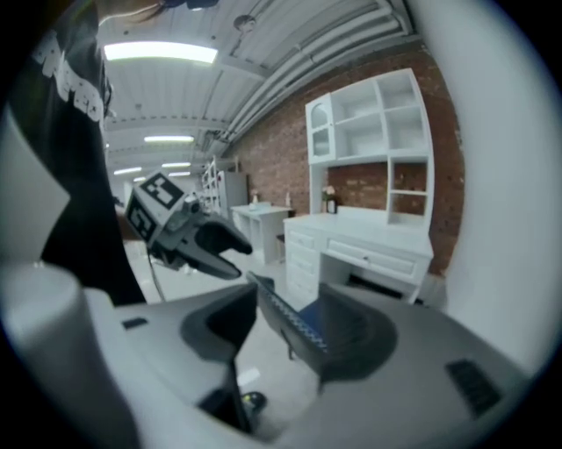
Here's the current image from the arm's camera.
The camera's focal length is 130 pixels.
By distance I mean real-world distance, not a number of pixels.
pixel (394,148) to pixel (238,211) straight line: 219 centimetres
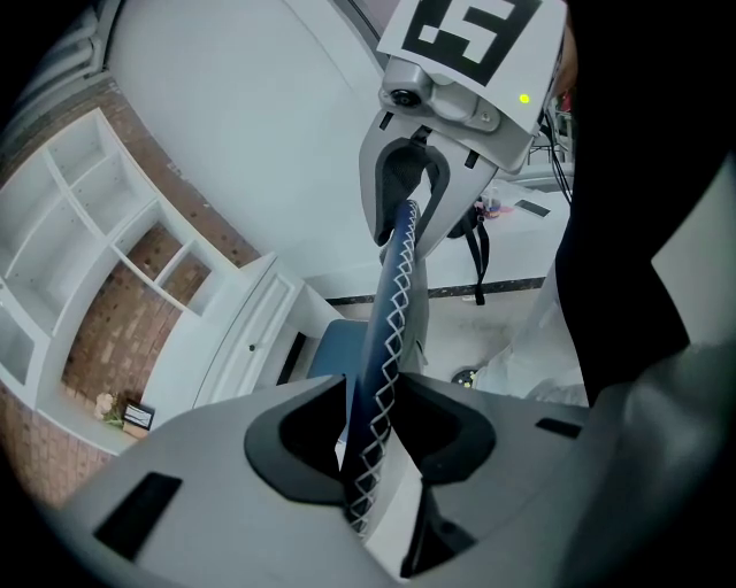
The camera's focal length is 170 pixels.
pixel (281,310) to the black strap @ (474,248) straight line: 82 centimetres
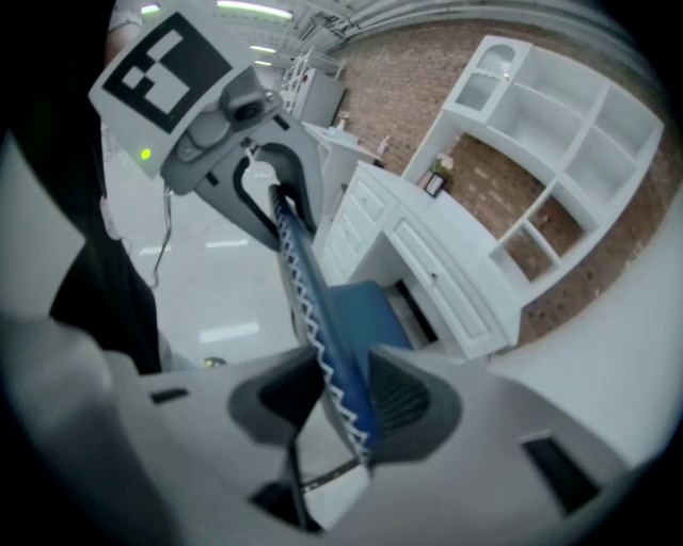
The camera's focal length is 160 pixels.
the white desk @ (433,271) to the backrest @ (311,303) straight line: 53 centimetres
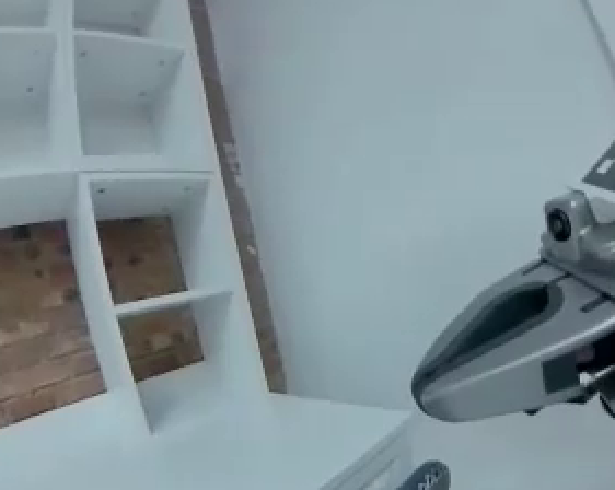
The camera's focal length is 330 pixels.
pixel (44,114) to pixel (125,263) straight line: 45 centimetres
